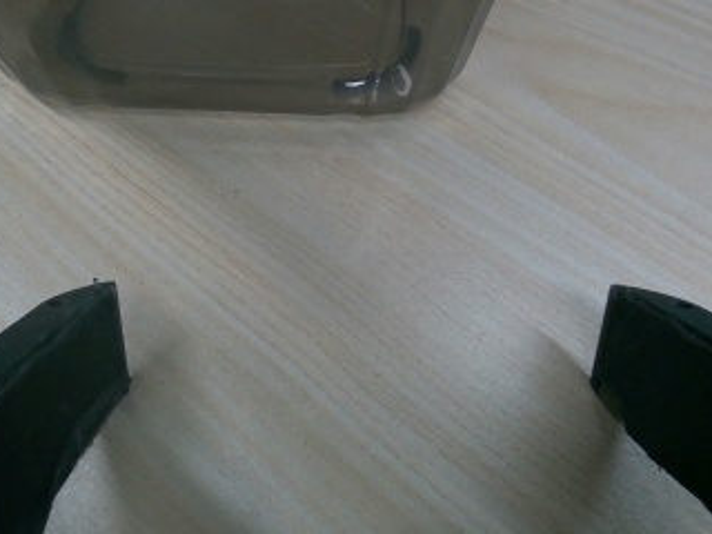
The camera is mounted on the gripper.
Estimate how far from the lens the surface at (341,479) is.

approx. 3.6 in

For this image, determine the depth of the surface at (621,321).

approx. 3.2 in

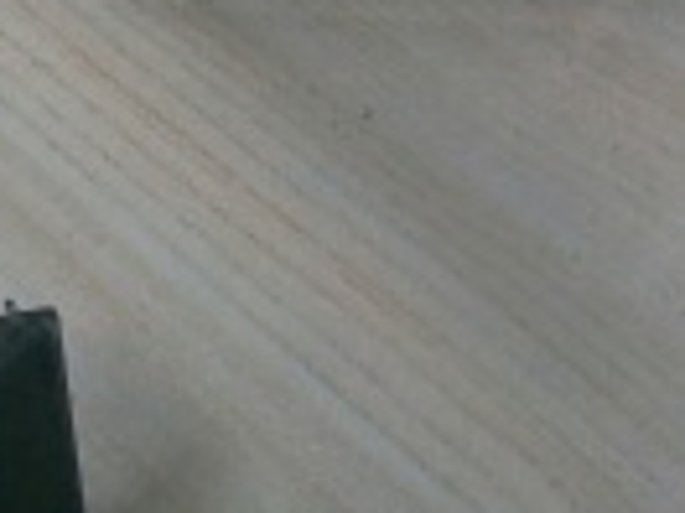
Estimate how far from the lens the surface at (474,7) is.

approx. 4.9 in

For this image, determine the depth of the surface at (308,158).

approx. 4.7 in

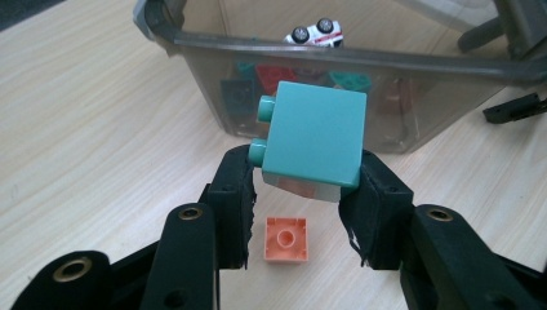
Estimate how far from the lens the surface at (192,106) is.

approx. 11.4 in

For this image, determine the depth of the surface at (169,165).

approx. 10.2 in

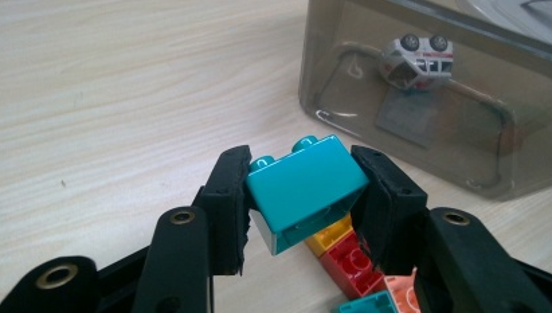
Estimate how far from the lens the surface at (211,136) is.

approx. 9.5 in

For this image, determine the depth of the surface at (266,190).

approx. 3.5 in

